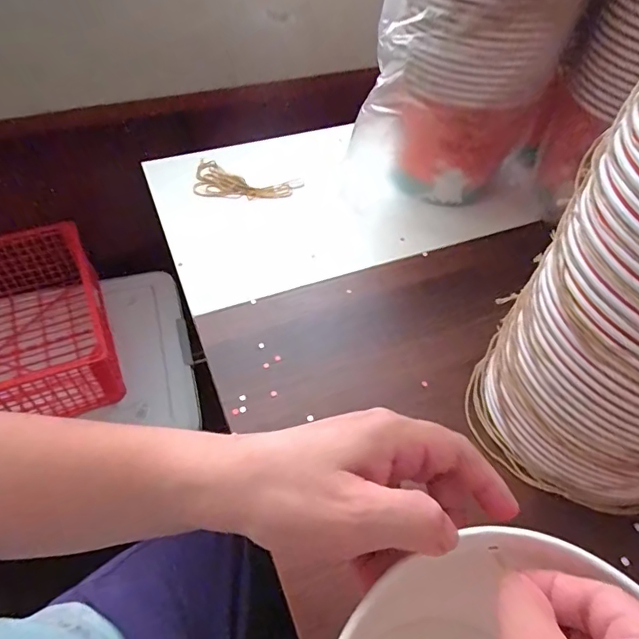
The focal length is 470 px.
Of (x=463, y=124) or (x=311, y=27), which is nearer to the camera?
(x=463, y=124)

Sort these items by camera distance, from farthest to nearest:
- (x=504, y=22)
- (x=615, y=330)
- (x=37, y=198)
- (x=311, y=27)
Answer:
(x=311, y=27) > (x=37, y=198) > (x=504, y=22) > (x=615, y=330)

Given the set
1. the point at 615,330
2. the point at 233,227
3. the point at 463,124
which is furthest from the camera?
the point at 233,227

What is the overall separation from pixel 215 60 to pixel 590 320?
98.5 cm

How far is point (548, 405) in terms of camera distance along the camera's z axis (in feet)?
1.05

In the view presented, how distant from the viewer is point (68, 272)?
3.154ft

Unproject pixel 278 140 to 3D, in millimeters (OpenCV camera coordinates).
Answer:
(-59, -257, 668)

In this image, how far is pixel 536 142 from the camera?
576 millimetres

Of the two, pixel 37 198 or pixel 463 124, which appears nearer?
pixel 463 124

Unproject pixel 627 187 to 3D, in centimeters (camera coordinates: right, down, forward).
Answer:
(15.3, -6.6, 23.2)

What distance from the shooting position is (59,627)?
16.52 inches

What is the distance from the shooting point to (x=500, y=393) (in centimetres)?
37.0

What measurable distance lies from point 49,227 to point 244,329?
0.66 m

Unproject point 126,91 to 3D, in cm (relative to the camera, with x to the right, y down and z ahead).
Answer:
(-41.3, -48.9, 100.1)

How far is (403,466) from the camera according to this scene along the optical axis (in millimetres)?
206

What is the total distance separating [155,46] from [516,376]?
35.13 inches

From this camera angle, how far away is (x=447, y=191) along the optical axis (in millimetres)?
560

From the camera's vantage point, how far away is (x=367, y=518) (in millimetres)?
175

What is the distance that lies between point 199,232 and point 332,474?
0.46 meters

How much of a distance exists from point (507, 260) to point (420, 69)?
0.688 feet

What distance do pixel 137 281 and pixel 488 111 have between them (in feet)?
2.63

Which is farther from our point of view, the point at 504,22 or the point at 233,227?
the point at 233,227

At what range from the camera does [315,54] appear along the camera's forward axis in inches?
41.12
